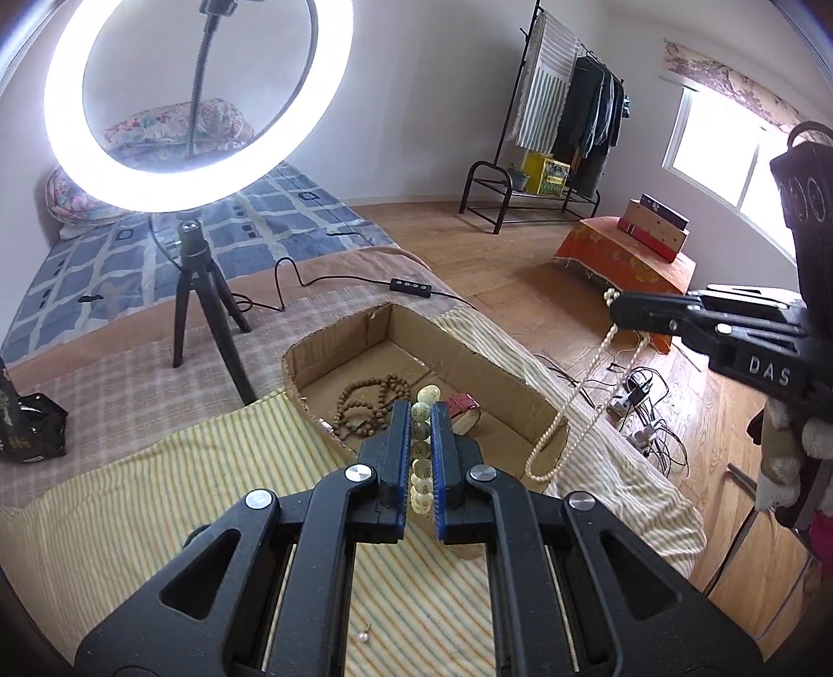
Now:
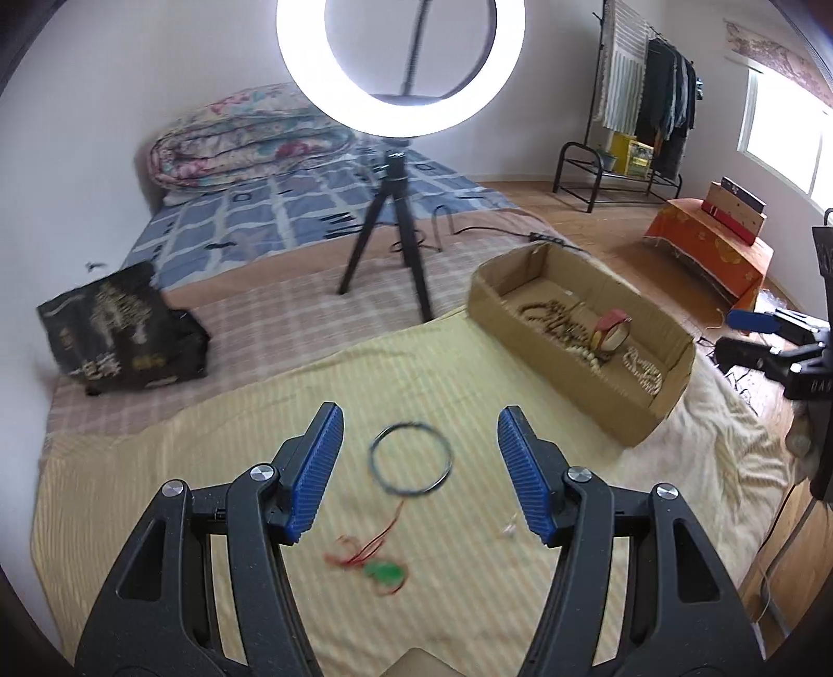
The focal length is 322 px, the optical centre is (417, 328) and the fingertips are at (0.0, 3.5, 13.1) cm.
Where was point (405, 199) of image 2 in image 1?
[209, 272]
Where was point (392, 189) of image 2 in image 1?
[193, 264]
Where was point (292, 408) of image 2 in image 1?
[122, 499]
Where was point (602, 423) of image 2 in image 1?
[429, 532]
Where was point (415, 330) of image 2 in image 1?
[231, 417]
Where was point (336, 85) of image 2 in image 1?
[95, 162]
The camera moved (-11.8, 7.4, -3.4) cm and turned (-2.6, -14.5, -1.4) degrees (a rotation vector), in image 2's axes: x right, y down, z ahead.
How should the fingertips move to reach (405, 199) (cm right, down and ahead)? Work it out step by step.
Match in image 1: (209, 272)
Lens distortion: too large to triangulate
Depth by eye ≈ 33.0 cm
Right of the camera ≈ -1.3 cm
Down from the camera ≈ -14.1 cm
Offset = (right, down, depth) - fingertips = (-1.3, -14.1, 33.0) - (0.0, 3.5, 13.1) = (-1.3, -17.6, 19.9) cm
If I closed now, would that point be between the fingertips? no
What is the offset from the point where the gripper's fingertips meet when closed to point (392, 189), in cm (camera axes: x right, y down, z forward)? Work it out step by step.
Match in image 1: (193, 264)
Lens distortion: too large to triangulate
Depth by eye ≈ 32.0 cm
Right of the camera ≈ -2.7 cm
Down from the camera ≈ -14.9 cm
Offset = (right, down, depth) - fingertips = (-2.7, -14.9, 32.0) - (0.0, 3.5, 13.1) = (-2.7, -18.4, 18.9) cm
If I closed now, would that point be between the fingertips? no
